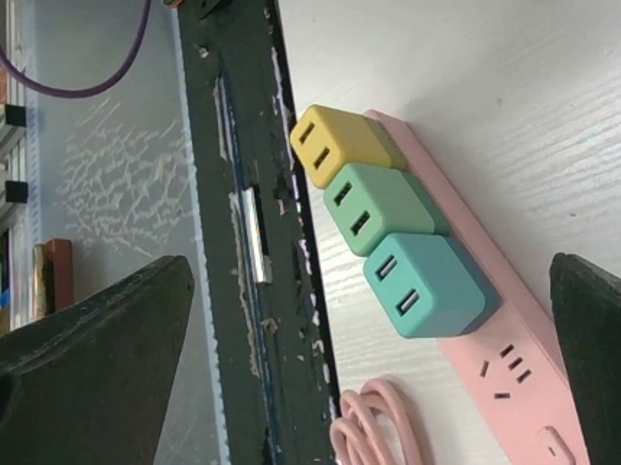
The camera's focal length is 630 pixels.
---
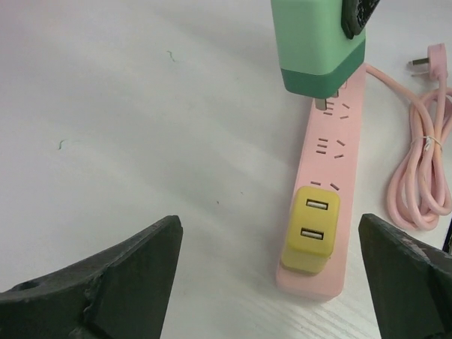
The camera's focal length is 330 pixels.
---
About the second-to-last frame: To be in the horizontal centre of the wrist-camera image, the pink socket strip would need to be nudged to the left.
